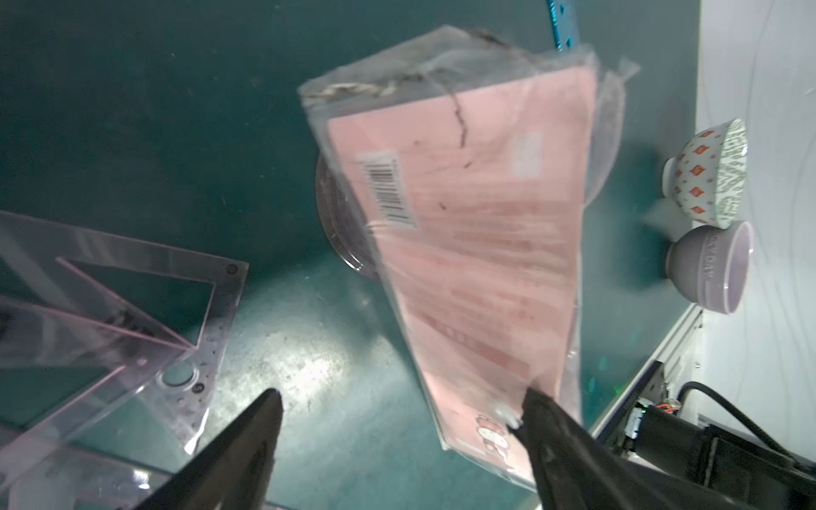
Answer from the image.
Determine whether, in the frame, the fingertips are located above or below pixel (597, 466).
Above.

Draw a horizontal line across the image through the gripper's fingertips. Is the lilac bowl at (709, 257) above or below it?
Above.

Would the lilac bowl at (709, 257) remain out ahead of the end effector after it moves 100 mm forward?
Yep.

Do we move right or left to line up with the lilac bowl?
right

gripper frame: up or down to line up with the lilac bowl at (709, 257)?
Down.

